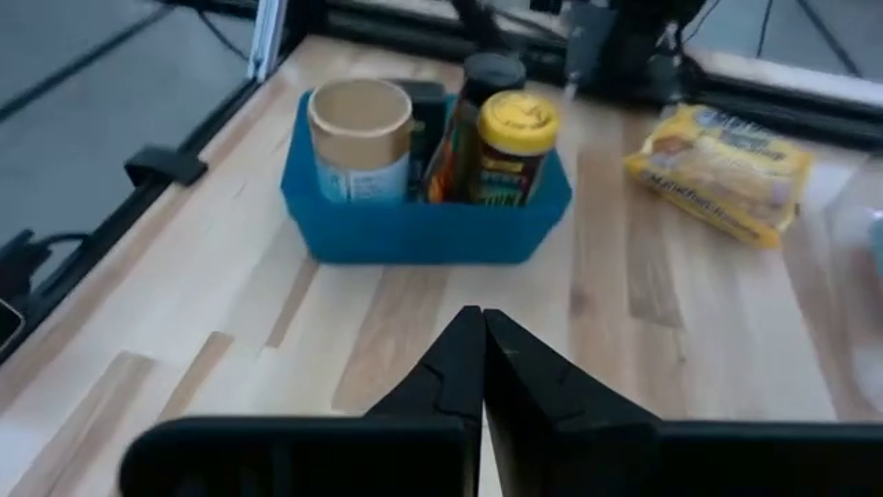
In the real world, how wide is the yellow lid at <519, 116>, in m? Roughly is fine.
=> ~0.05 m
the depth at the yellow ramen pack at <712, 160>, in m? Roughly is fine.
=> ~0.37 m
